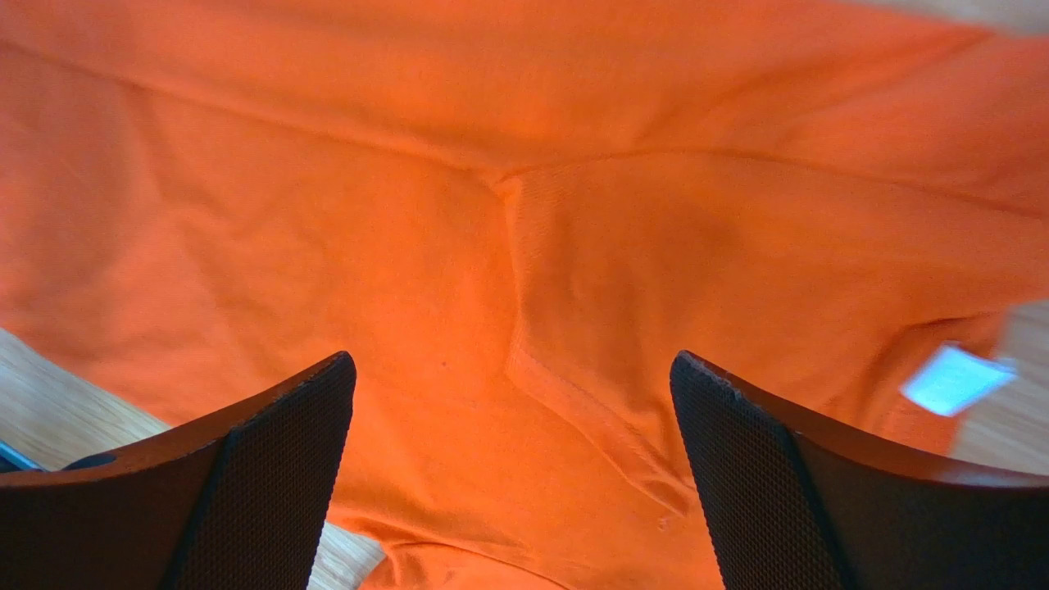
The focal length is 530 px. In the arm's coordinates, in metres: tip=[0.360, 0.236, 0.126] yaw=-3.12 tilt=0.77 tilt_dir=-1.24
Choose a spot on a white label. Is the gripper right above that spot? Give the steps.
White label: pixel (960, 375)
Going straight down, the gripper lands at: (583, 294)
Error right in the picture ≈ 0.153 m
Error up in the picture ≈ -0.027 m
Picture right, in the arm's axes = (cos(yaw), sin(yaw)) = (cos(-3.12), sin(-3.12)) = (-1.000, -0.022)
Picture up, in the arm's axes = (-sin(yaw), cos(yaw)) = (0.022, -1.000)
Move = error right × picture right + error up × picture up = 0.153 × (-1.000, -0.022) + (-0.027) × (0.022, -1.000) = (-0.154, 0.024) m
New position = tip + move = (0.360, 0.236) + (-0.154, 0.024) = (0.206, 0.260) m
Length of the move = √((-0.154)² + 0.024²) = 0.156 m
Lined up (within 0.02 m)? 0.156 ≥ 0.02, so no
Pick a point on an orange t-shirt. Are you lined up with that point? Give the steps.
Orange t-shirt: pixel (519, 193)
Going straight down, the gripper lands at: (583, 294)
Error right in the picture ≈ -0.031 m
Error up in the picture ≈ 0.048 m
Picture right, in the arm's axes = (cos(yaw), sin(yaw)) = (cos(-3.12), sin(-3.12)) = (-1.000, -0.022)
Picture up, in the arm's axes = (-sin(yaw), cos(yaw)) = (0.022, -1.000)
Move = error right × picture right + error up × picture up = -0.031 × (-1.000, -0.022) + 0.048 × (0.022, -1.000) = (0.032, -0.047) m
New position = tip + move = (0.360, 0.236) + (0.032, -0.047) = (0.392, 0.189) m
Length of the move = √(0.032² + (-0.047)²) = 0.057 m
Lined up (within 0.02 m)? 0.057 ≥ 0.02, so no
